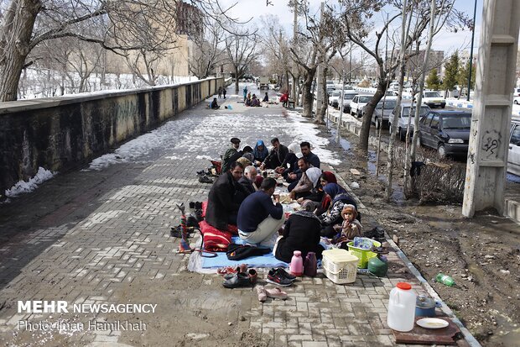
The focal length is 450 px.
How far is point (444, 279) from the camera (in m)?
6.098
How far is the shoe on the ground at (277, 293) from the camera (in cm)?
530.1
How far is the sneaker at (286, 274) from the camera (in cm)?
571.1
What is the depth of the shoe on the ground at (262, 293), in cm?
524.6
